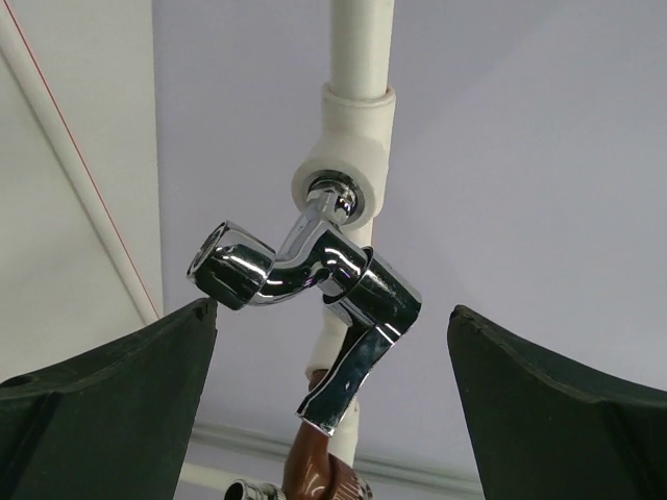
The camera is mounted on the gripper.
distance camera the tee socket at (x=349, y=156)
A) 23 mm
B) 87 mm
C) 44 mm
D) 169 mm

D)

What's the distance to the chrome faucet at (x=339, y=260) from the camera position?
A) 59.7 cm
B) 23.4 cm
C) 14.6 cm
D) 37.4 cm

C)

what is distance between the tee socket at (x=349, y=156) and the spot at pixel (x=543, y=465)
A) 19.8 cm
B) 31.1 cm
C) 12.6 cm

C)

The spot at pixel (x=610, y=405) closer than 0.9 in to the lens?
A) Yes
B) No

B)

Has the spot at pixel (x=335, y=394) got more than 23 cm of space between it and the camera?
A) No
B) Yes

A)

